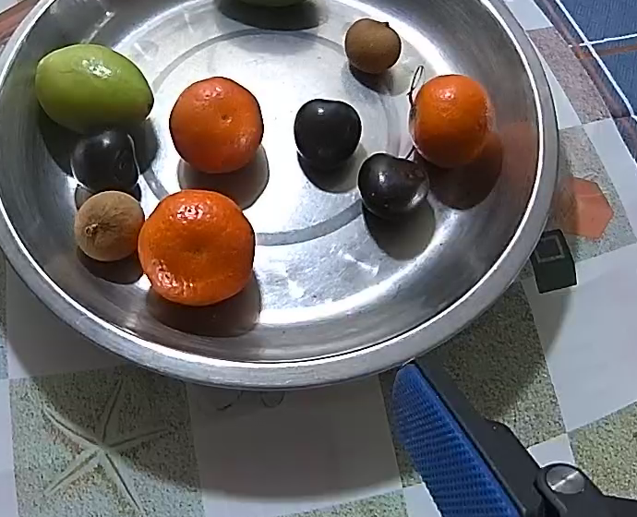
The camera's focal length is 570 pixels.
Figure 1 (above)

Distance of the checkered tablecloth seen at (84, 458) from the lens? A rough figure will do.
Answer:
18cm
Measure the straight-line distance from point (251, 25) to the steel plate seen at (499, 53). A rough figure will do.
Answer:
12cm
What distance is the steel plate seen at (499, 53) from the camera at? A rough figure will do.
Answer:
23cm
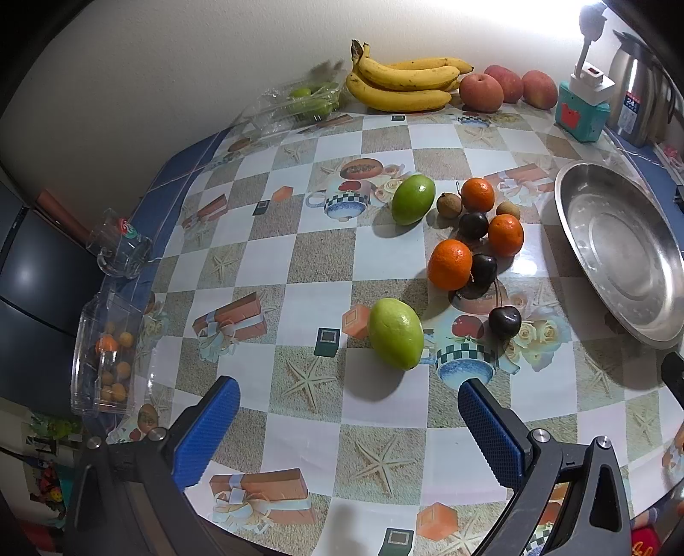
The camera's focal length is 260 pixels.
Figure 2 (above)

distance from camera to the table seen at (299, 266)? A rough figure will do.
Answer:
26cm
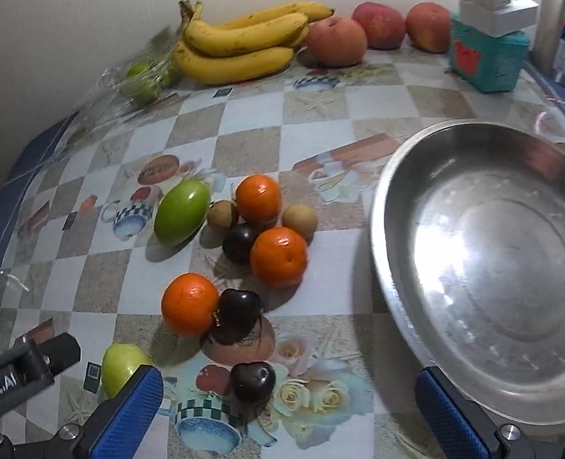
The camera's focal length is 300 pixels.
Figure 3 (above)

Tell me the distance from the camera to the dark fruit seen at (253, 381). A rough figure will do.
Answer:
15cm
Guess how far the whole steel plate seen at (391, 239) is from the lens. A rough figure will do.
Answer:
17cm
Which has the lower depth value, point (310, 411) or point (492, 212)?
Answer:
point (310, 411)
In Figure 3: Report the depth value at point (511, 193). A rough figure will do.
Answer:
19cm
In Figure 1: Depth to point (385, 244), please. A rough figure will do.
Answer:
22cm
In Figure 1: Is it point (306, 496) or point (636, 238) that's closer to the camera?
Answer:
point (306, 496)
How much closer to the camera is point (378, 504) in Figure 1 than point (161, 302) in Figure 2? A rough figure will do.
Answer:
12cm
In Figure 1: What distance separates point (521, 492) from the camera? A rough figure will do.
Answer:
8cm
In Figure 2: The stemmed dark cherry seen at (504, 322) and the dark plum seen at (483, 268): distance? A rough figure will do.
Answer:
5cm
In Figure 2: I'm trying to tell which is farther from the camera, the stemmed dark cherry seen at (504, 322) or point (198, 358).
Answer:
point (198, 358)
